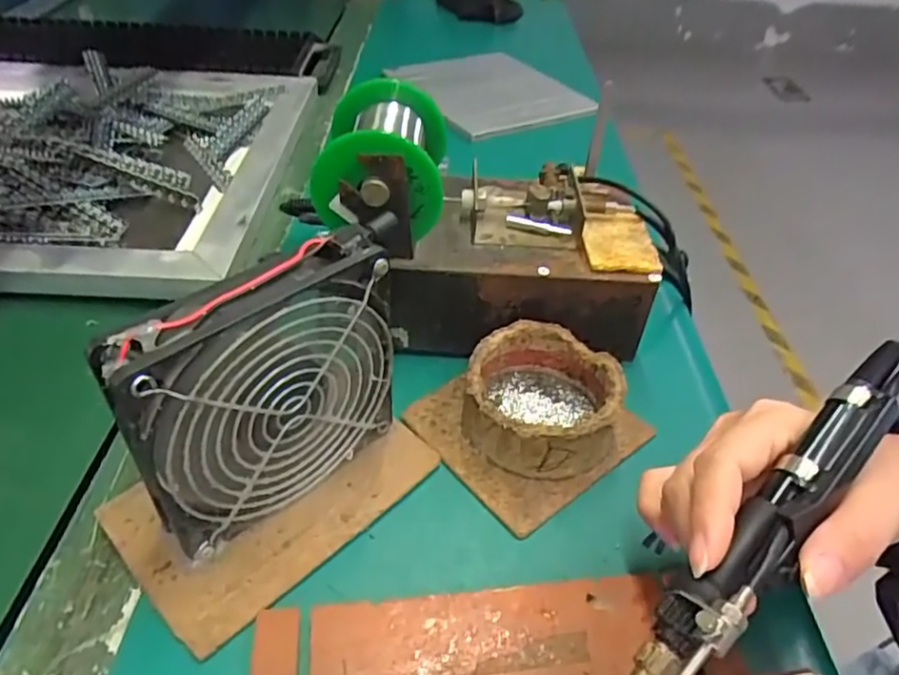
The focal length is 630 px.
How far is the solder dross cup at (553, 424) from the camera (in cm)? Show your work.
Edge pixels: (463, 395), (626, 395)
Actual span ≈ 8.9 cm
Span in the image = 626 − 463 = 163 px
Distance from the camera = focal length × actual span ÷ span in the image = 630 × 8.9 ÷ 163 = 34.4 cm
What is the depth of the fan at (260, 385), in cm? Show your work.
Edge pixels: (88, 363), (396, 219)
Actual span ≈ 15.1 cm
Span in the image = √((396 − 88)² + (363 − 219)²) = 340 px
Distance from the camera = focal length × actual span ÷ span in the image = 630 × 15.1 ÷ 340 = 28.0 cm
